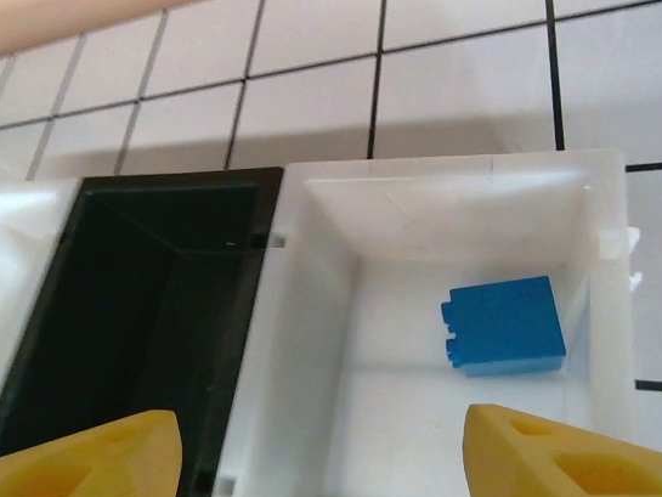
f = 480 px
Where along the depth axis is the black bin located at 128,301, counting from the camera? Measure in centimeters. About 26.4 centimeters.
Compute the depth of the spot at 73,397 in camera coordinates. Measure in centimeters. Maybe 22.8 centimeters.
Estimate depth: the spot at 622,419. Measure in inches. The depth is 5.1 inches.
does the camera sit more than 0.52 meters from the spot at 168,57 No
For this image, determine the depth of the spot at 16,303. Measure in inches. The spot at 16,303 sits about 12.8 inches away.
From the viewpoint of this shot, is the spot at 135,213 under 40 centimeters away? Yes
